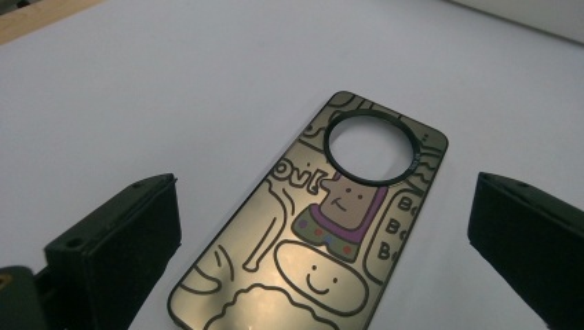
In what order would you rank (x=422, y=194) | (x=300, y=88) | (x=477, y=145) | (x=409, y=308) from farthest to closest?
(x=300, y=88) > (x=477, y=145) > (x=422, y=194) > (x=409, y=308)

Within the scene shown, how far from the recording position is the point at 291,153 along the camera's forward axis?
0.172 m

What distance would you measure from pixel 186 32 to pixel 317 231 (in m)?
0.212

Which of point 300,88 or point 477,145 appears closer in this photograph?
point 477,145

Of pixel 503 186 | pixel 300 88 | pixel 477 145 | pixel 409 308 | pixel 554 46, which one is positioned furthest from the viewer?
pixel 554 46

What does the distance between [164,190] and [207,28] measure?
0.753 feet

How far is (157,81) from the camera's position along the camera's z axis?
222 millimetres

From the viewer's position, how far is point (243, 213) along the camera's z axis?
0.151 m

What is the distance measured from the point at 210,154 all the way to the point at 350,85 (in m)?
0.113

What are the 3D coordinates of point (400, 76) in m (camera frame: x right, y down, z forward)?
(0.082, -0.068, 0.227)

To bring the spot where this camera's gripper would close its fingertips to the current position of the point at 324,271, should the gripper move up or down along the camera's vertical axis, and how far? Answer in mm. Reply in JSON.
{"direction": "down", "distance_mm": 41}

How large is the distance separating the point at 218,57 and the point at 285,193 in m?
0.141

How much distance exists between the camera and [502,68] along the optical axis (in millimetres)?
233

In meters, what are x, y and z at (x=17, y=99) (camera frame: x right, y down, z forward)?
(-0.195, -0.047, 0.211)

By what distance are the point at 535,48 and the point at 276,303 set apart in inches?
11.34

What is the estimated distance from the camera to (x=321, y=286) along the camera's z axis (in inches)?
5.18

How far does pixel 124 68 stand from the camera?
0.756 ft

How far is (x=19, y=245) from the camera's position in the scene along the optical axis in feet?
0.497

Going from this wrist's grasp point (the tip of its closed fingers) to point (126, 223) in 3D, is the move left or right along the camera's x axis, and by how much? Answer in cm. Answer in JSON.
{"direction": "left", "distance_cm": 4.4}

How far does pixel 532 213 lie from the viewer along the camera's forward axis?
7.0cm

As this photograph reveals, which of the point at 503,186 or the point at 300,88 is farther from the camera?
the point at 300,88

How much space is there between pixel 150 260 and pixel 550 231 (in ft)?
0.296

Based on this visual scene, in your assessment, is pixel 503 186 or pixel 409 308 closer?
pixel 503 186

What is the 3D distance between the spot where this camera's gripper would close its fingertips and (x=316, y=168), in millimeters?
53

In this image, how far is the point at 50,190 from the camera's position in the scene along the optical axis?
0.170 meters

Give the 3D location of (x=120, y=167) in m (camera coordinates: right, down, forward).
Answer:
(-0.103, 0.001, 0.179)

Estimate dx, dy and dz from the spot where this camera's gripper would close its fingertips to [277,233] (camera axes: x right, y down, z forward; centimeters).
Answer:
(-1.7, 2.6, 3.2)
